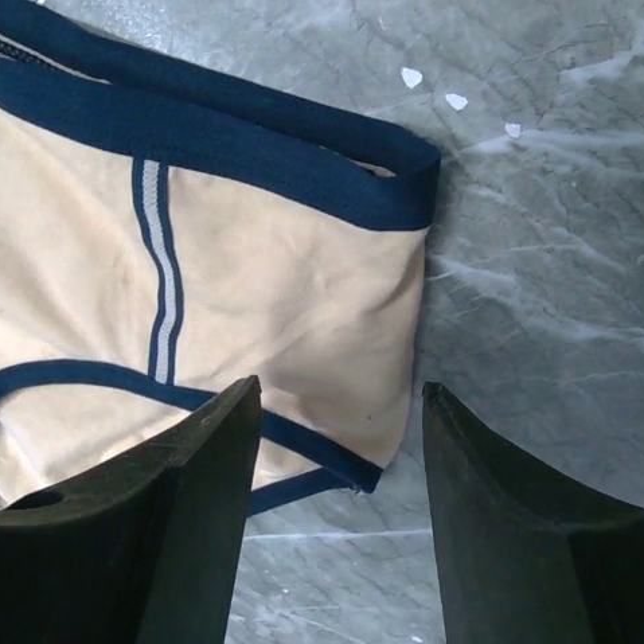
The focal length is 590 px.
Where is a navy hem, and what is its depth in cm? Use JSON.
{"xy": [176, 113], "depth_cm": 13.0}
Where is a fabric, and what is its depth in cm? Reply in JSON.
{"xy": [98, 230], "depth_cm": 15.4}
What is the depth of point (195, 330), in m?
0.158
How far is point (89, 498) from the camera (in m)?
0.073
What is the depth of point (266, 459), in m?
0.176
